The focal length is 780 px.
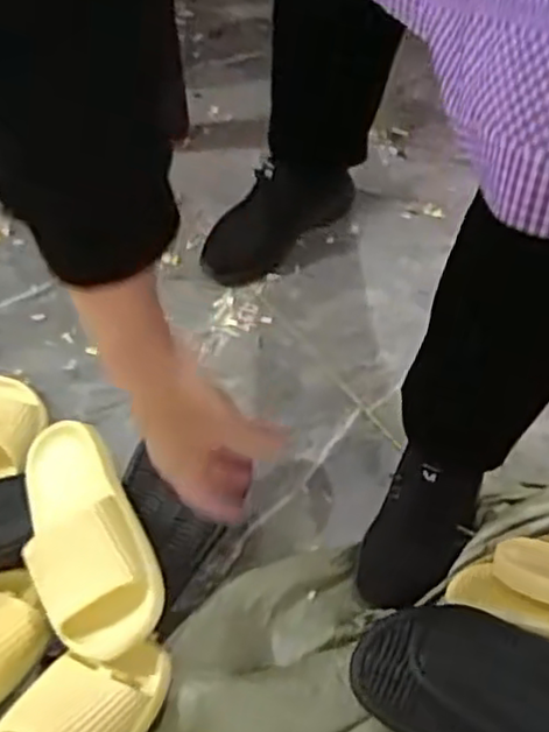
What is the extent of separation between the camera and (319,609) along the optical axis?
0.743 m

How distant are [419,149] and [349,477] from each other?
0.632 metres

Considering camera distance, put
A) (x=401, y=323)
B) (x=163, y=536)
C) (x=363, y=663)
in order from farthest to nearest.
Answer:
(x=401, y=323) → (x=163, y=536) → (x=363, y=663)

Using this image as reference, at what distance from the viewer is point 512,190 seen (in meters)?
0.517

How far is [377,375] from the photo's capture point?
0.978 m

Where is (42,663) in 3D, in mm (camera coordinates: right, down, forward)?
(-216, 281, 733)

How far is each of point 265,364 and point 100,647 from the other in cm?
43.0

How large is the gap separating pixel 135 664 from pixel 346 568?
239 mm

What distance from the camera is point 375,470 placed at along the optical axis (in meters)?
0.884

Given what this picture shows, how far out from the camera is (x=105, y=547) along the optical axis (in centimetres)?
69.0

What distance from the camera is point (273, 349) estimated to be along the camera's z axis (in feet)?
3.270

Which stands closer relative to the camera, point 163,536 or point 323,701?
point 323,701

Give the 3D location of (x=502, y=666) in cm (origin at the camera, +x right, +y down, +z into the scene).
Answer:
(19.7, 26.0, 62.9)

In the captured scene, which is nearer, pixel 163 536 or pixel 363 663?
pixel 363 663

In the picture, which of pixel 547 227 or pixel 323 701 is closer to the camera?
pixel 547 227

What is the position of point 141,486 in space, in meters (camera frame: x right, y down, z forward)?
(-0.125, 0.118, 0.761)

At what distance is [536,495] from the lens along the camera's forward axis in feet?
2.541

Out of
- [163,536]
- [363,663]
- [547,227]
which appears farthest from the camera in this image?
[163,536]

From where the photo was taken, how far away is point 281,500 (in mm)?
842

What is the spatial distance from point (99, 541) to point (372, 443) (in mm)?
340

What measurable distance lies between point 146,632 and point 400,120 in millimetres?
927

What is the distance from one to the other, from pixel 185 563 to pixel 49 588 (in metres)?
0.124

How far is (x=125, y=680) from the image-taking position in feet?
2.199
